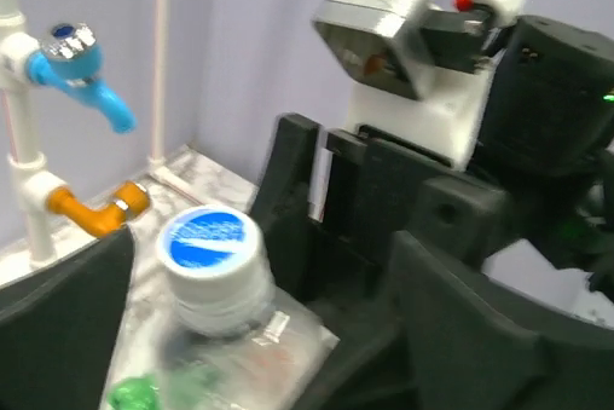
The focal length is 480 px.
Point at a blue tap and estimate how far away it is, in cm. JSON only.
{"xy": [67, 63], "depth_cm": 33.4}
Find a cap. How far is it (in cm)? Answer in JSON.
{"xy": [212, 257], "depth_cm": 13.7}
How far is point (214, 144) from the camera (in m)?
1.13
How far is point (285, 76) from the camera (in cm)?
94.6
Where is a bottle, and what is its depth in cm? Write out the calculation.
Pixel: (241, 350)
Opposite edges: (164, 335), (324, 336)
Span in the image = √((324 − 164)² + (336 − 335)²) = 160 px
Real span ≈ 5.7 cm
Depth = focal length × real span / span in the image = 480 × 5.7 / 160 = 17.1 cm
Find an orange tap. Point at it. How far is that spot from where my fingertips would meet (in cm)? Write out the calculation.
Where the fingertips would meet: at (262, 241), depth ≈ 14.9 cm
Orange tap: at (131, 200), depth ≈ 48.8 cm
Ahead = object depth − fingertip depth = 48.8 − 14.9 = 33.9 cm
Right of the fingertips ≈ -15.1 cm
Down from the fingertips ≈ 0.1 cm
Total distance = √(ahead² + right² + down²) = √(33.9² + (-15.1)² + 0.1²) = 37.1 cm
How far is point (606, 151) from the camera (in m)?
0.24
